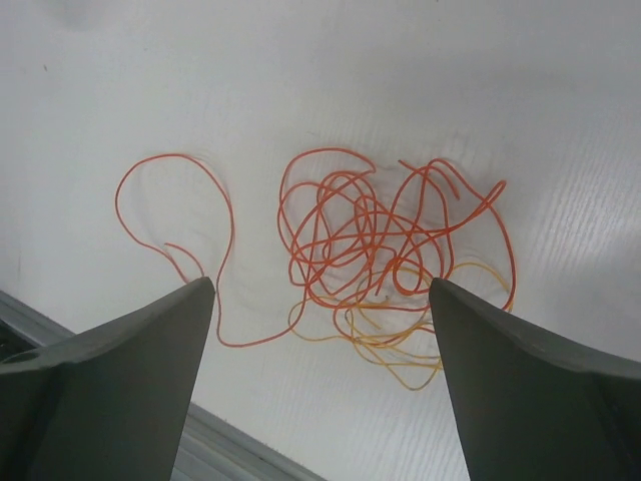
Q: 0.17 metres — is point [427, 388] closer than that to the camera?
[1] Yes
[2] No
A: [2] No
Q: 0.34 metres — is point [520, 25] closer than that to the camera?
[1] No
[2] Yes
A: [2] Yes
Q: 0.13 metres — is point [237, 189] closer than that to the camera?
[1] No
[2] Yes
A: [1] No
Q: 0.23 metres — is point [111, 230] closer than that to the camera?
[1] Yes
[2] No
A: [2] No
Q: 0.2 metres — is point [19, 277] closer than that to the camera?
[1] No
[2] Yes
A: [1] No
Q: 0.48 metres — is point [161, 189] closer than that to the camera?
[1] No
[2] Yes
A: [2] Yes
